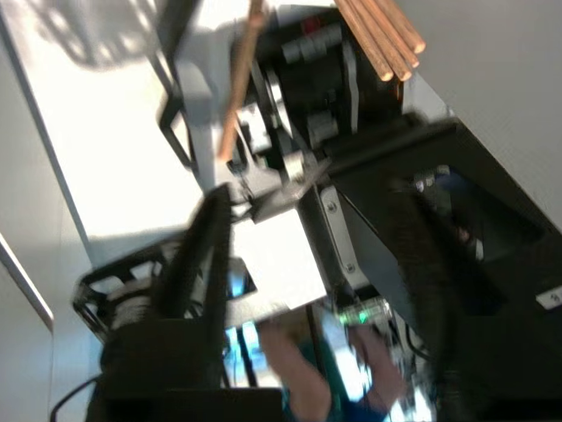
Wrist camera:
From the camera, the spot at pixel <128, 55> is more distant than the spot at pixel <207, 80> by 0.209 meters.
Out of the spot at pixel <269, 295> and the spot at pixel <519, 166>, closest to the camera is the spot at pixel <519, 166>.
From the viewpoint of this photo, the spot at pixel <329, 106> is 0.804 meters away.
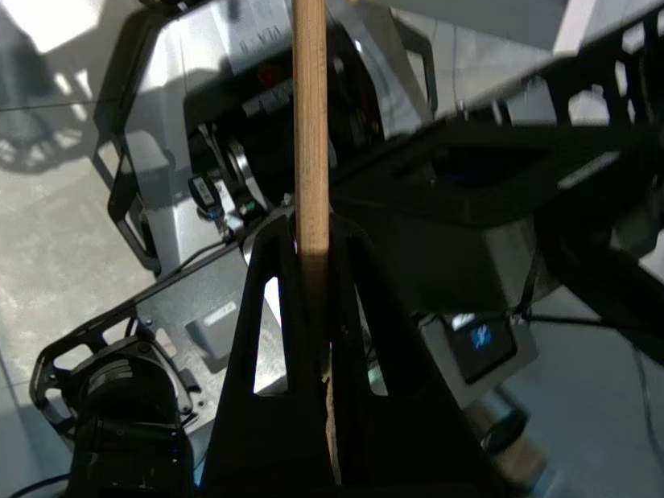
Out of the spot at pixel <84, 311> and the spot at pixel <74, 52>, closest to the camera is the spot at pixel <74, 52>.
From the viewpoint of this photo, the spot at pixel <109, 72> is 0.890 meters away.
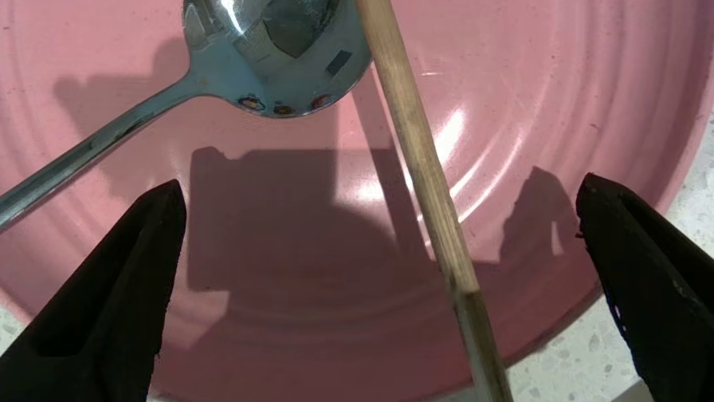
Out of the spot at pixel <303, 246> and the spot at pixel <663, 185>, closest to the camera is the spot at pixel <663, 185>.
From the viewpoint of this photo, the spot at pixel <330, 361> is 0.133 meters away.
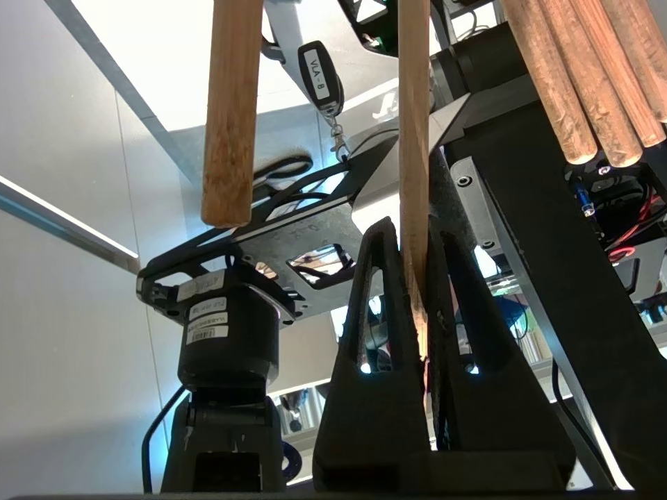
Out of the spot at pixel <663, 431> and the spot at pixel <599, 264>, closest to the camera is the spot at pixel <663, 431>.
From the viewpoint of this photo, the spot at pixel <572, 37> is 0.102 meters away.
